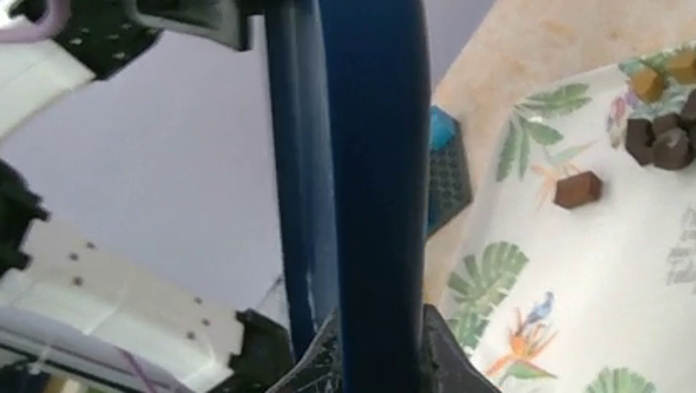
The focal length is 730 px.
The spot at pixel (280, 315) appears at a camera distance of 92.5 centimeters.
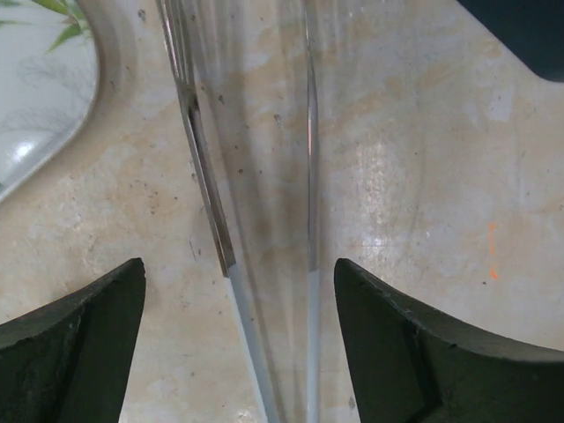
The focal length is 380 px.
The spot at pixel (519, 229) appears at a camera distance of 20.0 centimeters.
